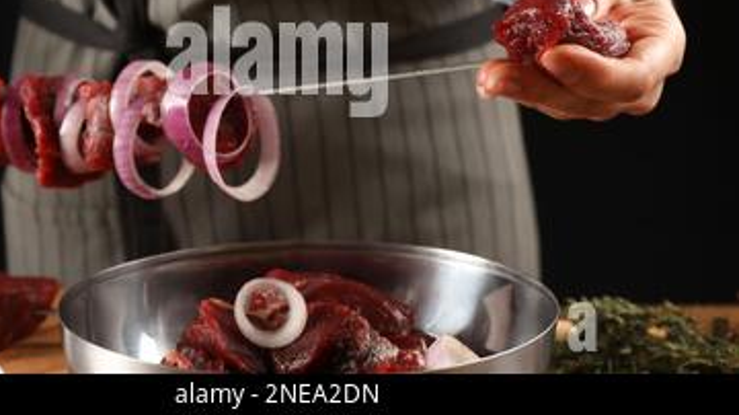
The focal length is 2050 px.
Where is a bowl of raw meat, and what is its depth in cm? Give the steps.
Location: (310, 313)
Opposite edges: (60, 313), (557, 313)
Span in the image = 557 - 60 = 497 px
True span ~ 27.9 cm
Distance from the camera = focal length * true span / span in the image = 2050 * 27.9 / 497 = 115.1 cm
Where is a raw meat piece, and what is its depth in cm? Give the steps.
Location: (352, 298)
Opposite edges: (271, 270), (411, 323)
Span in the image = sqrt((411 - 271)**2 + (323 - 270)**2) = 150 px
True span ~ 8.4 cm
Distance from the camera = focal length * true span / span in the image = 2050 * 8.4 / 150 = 114.8 cm
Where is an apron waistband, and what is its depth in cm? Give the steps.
Location: (152, 35)
Opposite edges: (21, 11), (489, 40)
Span in the image = sqrt((489 - 21)**2 + (40 - 11)**2) = 469 px
True span ~ 33.0 cm
Distance from the camera = focal length * true span / span in the image = 2050 * 33.0 / 469 = 144.2 cm
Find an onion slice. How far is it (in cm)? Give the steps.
Location: (263, 146)
Opposite edges: (245, 91), (247, 202)
Span in the image = sqrt((247 - 245)**2 + (202 - 91)**2) = 111 px
True span ~ 6.4 cm
Distance from the camera = focal length * true span / span in the image = 2050 * 6.4 / 111 = 118.2 cm
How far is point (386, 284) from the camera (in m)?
1.190
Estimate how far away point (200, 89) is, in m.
1.166
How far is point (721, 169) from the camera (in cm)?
184.8
